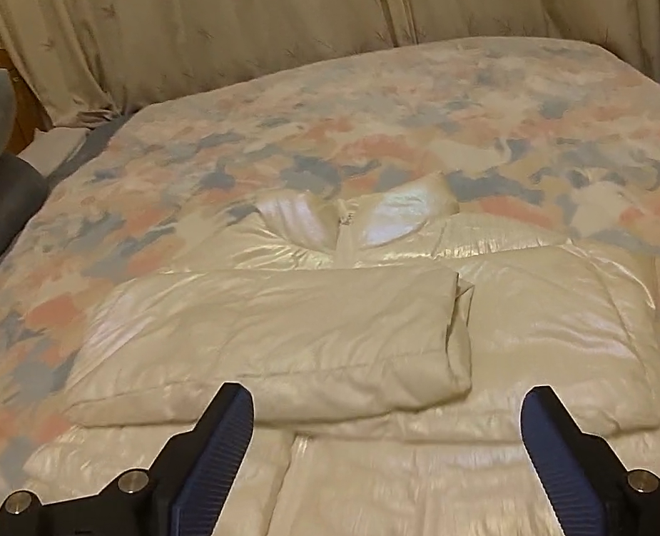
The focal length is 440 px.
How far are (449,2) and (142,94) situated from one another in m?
1.27

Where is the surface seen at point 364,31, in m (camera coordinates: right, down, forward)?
(0.104, -0.855, 1.425)

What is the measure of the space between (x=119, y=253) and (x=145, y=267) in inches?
3.92

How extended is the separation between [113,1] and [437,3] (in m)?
1.26

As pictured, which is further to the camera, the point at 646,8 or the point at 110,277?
the point at 646,8

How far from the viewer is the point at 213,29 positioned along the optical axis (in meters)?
1.47

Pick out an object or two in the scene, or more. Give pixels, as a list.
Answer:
- collar (368, 219)

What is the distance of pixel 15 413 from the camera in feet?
1.45

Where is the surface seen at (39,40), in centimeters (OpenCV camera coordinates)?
(-128.3, -96.5, 139.4)

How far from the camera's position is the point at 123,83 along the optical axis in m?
1.60

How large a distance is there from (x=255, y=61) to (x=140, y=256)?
45.74 inches

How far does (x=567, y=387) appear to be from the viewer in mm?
297

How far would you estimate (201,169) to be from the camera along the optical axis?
0.88 meters

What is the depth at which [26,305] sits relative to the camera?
642 mm

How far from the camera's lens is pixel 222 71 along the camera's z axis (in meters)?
1.57

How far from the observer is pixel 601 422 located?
0.889 ft
